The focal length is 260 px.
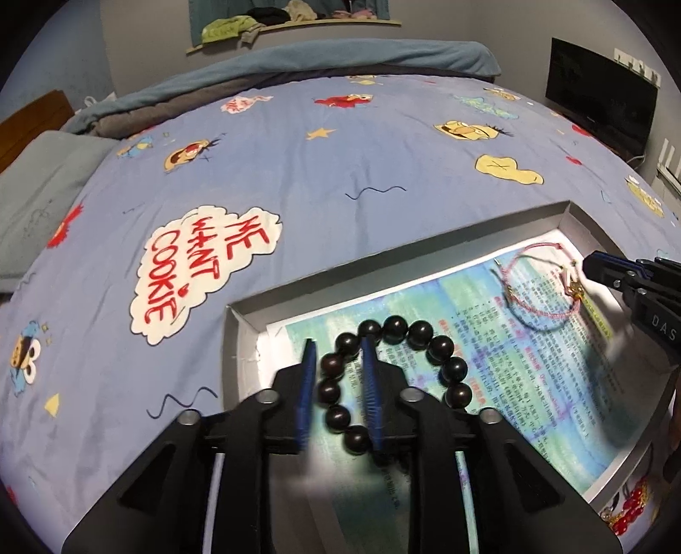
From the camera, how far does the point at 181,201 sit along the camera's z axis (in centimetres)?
27.0

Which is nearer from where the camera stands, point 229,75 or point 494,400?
point 494,400

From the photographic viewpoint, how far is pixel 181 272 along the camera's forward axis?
19.4cm

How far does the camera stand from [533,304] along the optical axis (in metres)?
0.147

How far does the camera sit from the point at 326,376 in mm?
134

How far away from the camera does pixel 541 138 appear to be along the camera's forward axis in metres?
0.343

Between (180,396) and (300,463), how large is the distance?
0.283ft

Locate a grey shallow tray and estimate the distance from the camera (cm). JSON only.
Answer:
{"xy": [426, 247], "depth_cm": 15.4}

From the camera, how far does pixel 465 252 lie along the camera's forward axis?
0.544 ft

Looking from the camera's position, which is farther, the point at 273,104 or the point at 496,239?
the point at 273,104

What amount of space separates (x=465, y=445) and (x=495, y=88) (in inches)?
41.97

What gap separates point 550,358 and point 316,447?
15.3 cm

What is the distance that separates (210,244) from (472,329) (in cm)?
21.7

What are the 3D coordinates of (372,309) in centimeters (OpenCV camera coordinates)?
(2.0, 1.7, 16.1)

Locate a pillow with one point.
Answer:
(38, 188)

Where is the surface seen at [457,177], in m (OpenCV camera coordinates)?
(0.126, -0.112, 0.247)

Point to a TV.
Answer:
(600, 94)

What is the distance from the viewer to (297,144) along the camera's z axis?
0.330 meters

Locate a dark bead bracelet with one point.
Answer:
(443, 350)

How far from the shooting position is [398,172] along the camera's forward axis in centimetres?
25.8

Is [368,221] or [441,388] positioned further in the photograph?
[368,221]
